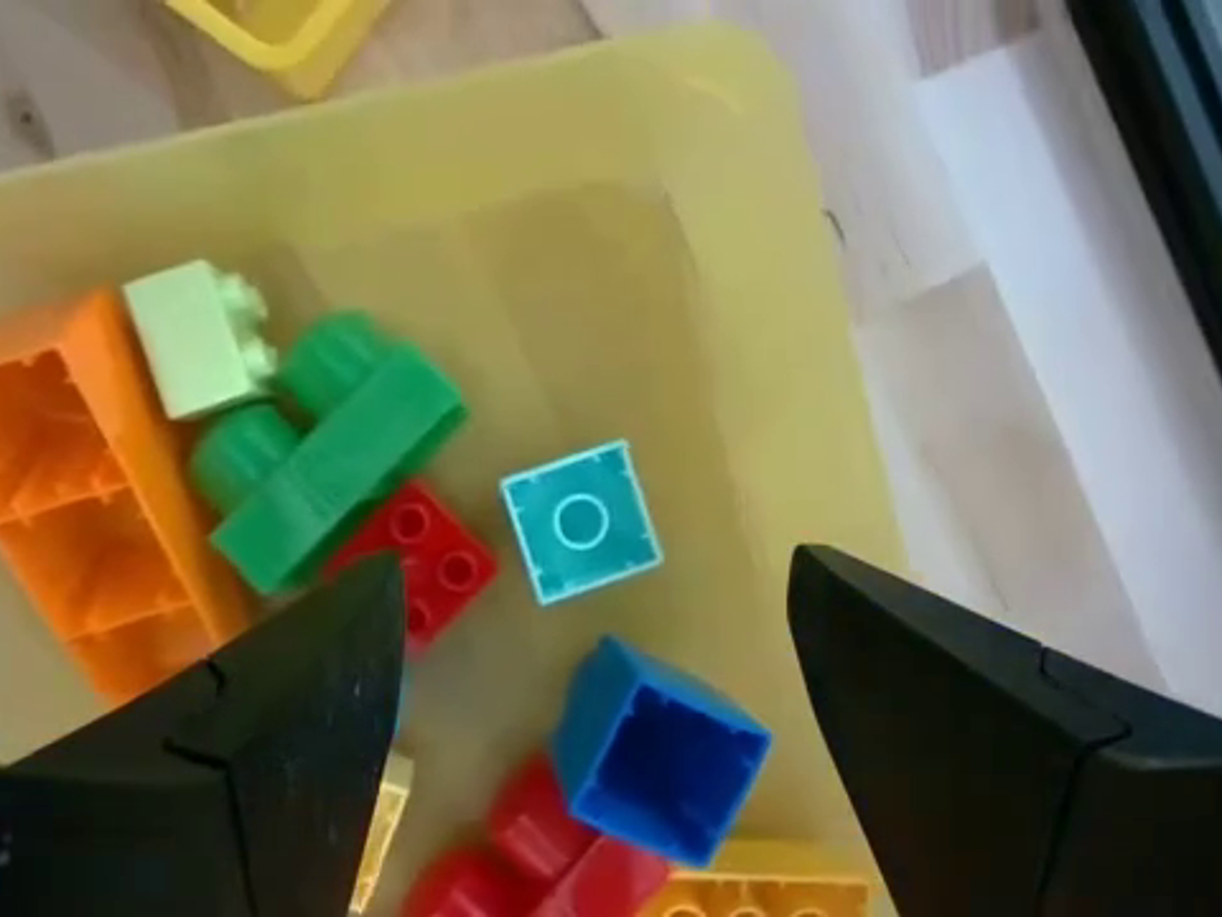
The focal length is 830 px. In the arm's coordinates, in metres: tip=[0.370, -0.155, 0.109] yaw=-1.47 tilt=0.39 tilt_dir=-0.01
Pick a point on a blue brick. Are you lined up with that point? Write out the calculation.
Blue brick: at (574, 500)
Going straight down, the gripper lands at: (565, 547)
Offset right in the image ≈ 0.002 m
Offset up in the image ≈ 0.012 m
Image right, in the arm's axes = (cos(yaw), sin(yaw)) = (cos(-1.47), sin(-1.47)) = (0.101, -0.995)
Image up, in the arm's axes = (-sin(yaw), cos(yaw)) = (0.995, 0.101)
Move = offset right × image right + offset up × image up = 0.002 × (0.101, -0.995) + 0.012 × (0.995, 0.101) = (0.012, -0.001) m
Target = tip + move = (0.370, -0.155) + (0.012, -0.001) = (0.382, -0.156) m
Length of the move = √(0.012² + (-0.001)²) = 0.012 m
Lined up (within 0.02 m)? 0.012 < 0.02, so yes
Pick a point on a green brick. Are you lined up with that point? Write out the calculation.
Green brick: at (194, 304)
Going straight down, the gripper lands at: (565, 547)
Offset right in the image ≈ -0.083 m
Offset up in the image ≈ 0.055 m
Image right, in the arm's axes = (cos(yaw), sin(yaw)) = (cos(-1.47), sin(-1.47)) = (0.101, -0.995)
Image up, in the arm's axes = (-sin(yaw), cos(yaw)) = (0.995, 0.101)
Move = offset right × image right + offset up × image up = -0.083 × (0.101, -0.995) + 0.055 × (0.995, 0.101) = (0.046, 0.088) m
Target = tip + move = (0.370, -0.155) + (0.046, 0.088) = (0.416, -0.067) m
Length of the move = √(0.046² + 0.088²) = 0.099 m
Lined up (within 0.02 m)? 0.099 ≥ 0.02, so no
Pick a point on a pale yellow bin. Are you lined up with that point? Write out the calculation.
Pale yellow bin: at (556, 205)
Going straight down, the gripper lands at: (565, 547)
Offset right in the image ≈ -0.001 m
Offset up in the image ≈ 0.091 m
Image right, in the arm's axes = (cos(yaw), sin(yaw)) = (cos(-1.47), sin(-1.47)) = (0.101, -0.995)
Image up, in the arm's axes = (-sin(yaw), cos(yaw)) = (0.995, 0.101)
Move = offset right × image right + offset up × image up = -0.001 × (0.101, -0.995) + 0.091 × (0.995, 0.101) = (0.090, 0.010) m
Target = tip + move = (0.370, -0.155) + (0.090, 0.010) = (0.460, -0.145) m
Length of the move = √(0.090² + 0.010²) = 0.091 m
Lined up (within 0.02 m)? 0.091 ≥ 0.02, so no
